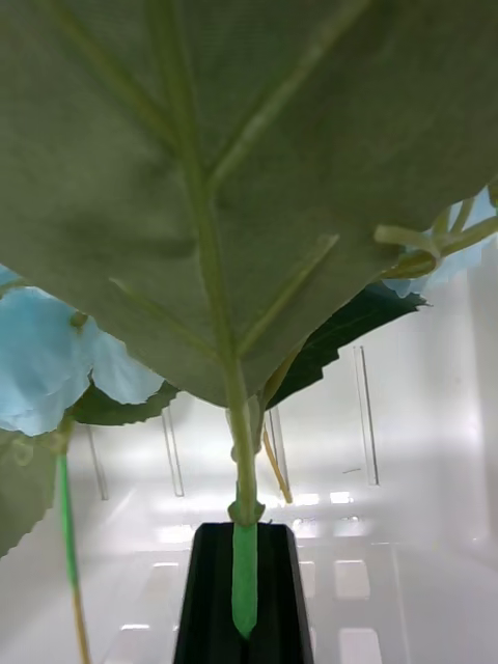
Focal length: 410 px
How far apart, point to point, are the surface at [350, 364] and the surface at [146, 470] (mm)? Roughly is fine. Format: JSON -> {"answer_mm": 129}
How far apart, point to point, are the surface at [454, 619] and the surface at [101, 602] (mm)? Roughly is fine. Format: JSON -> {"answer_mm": 166}
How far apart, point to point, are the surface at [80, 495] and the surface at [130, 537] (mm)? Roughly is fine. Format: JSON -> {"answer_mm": 39}
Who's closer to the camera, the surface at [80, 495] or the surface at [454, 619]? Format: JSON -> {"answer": "surface at [454, 619]"}
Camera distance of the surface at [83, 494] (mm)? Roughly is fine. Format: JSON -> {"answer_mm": 241}
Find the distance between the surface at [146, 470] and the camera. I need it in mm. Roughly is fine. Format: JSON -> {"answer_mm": 233}
